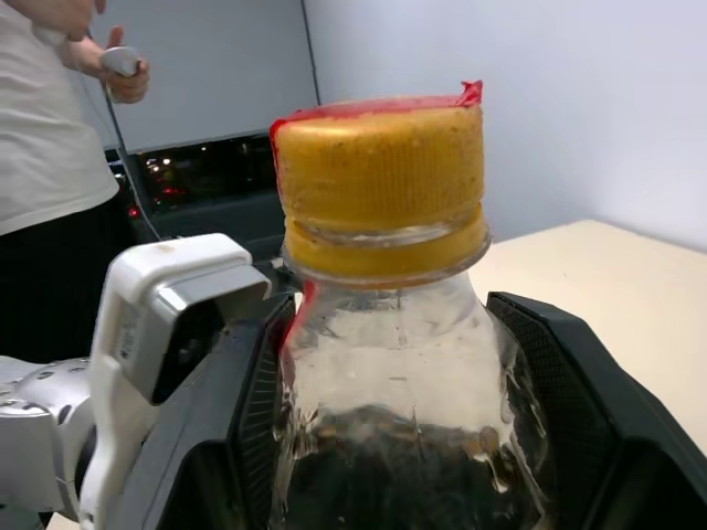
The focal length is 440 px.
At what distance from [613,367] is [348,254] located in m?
0.045

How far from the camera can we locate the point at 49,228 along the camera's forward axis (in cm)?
71.5

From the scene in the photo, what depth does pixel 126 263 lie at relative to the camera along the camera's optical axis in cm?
12.5

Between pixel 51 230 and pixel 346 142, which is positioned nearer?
pixel 346 142

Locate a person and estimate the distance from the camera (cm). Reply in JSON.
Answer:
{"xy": [50, 166], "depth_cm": 72.1}

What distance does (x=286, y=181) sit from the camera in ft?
0.219

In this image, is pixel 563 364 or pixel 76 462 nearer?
pixel 563 364

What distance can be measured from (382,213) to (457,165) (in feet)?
0.042

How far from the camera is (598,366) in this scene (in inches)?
2.66

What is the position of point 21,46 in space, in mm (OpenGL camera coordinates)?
(-520, 355, -690)

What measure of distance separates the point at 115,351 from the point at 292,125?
10.2 centimetres

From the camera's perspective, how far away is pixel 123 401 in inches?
5.35

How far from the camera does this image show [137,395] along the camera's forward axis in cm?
13.8

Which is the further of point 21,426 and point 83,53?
point 83,53

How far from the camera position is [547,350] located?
74 millimetres

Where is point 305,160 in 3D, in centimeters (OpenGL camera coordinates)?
(-0.6, 1.5, -6.2)

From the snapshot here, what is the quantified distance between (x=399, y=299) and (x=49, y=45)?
940 millimetres

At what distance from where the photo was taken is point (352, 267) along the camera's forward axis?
66mm
